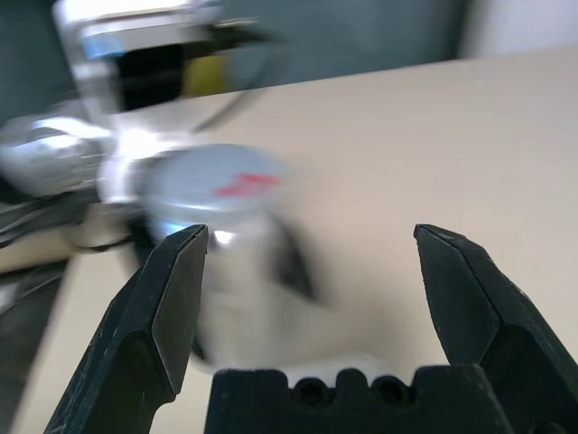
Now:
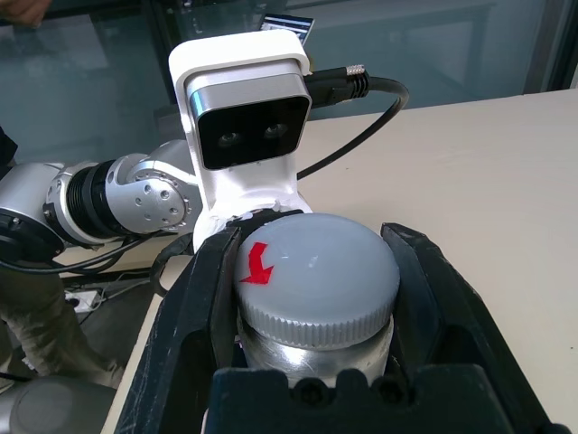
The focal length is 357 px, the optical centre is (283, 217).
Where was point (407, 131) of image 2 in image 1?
[310, 100]
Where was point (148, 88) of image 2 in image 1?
[38, 64]
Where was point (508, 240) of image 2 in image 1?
[392, 185]
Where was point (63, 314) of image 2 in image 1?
out of view
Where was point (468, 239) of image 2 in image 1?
[360, 187]
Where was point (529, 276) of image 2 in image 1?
[407, 211]
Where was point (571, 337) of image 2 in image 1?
hidden
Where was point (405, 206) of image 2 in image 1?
[308, 165]
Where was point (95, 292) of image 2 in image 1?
out of view
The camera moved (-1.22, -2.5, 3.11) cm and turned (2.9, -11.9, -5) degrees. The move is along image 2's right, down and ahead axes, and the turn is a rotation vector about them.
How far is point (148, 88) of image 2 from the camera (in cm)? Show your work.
Same point in image 1: (38, 64)
Lens distortion: small
With the camera's turn undone = (38, 64) rotated by (-2.9, 11.9, 5) degrees = (149, 84)
Parallax in y = 84 - 88 = -4 px, too small to triangulate
Estimated depth: about 114.0 cm
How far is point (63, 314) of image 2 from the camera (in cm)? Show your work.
Same point in image 1: out of view, so can't triangulate
Estimated depth: about 80.0 cm
